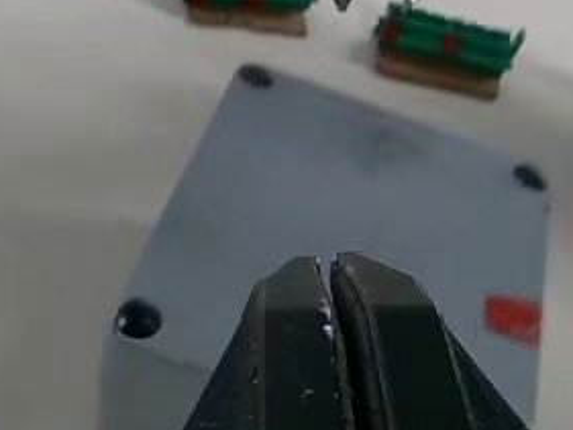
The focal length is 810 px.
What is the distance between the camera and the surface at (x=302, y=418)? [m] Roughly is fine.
Roughly 0.07 metres
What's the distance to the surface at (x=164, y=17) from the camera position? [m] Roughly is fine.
Roughly 0.27 metres
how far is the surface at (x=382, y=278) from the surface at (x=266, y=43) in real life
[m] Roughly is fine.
Roughly 0.20 metres
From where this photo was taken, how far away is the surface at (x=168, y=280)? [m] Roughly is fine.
Roughly 0.14 metres
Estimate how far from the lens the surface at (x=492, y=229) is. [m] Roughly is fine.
Roughly 0.16 metres
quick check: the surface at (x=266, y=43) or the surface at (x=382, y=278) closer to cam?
The surface at (x=382, y=278)
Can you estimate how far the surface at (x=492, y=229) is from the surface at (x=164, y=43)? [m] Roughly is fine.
Roughly 0.14 metres
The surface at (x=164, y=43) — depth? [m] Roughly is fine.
Roughly 0.26 metres
